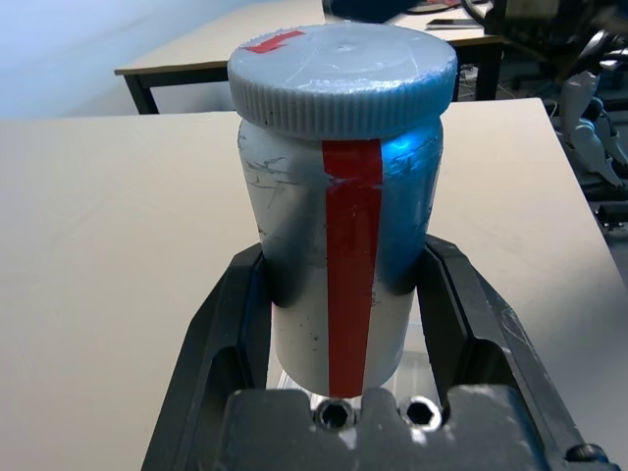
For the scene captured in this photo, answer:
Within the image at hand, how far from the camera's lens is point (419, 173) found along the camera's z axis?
0.298 ft

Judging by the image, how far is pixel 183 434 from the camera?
0.217ft

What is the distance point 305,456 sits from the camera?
57 mm

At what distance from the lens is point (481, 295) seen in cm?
9.1

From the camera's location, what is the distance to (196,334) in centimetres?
8.6

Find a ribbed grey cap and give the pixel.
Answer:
[342, 74]

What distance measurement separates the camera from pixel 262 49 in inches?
3.67

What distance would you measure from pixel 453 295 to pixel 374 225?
1.01 inches

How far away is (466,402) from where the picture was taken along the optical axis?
0.064 m

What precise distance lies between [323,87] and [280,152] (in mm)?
18

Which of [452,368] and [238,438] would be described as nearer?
[238,438]

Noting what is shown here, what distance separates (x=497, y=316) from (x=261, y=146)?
6.5cm

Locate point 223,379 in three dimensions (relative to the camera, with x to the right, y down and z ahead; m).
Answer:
(-0.020, 0.030, 0.082)

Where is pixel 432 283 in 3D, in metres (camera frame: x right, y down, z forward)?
(0.031, 0.012, 0.104)

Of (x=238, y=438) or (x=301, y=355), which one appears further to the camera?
(x=301, y=355)

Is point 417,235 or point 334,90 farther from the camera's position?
point 417,235

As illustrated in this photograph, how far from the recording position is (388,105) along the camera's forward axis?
77 millimetres
